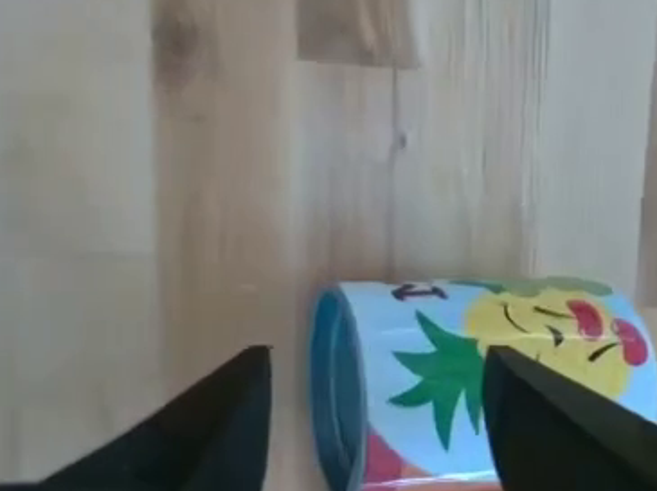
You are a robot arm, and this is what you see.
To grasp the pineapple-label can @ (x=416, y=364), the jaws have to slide right.
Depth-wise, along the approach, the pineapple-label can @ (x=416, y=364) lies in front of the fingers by 1.1 inches.
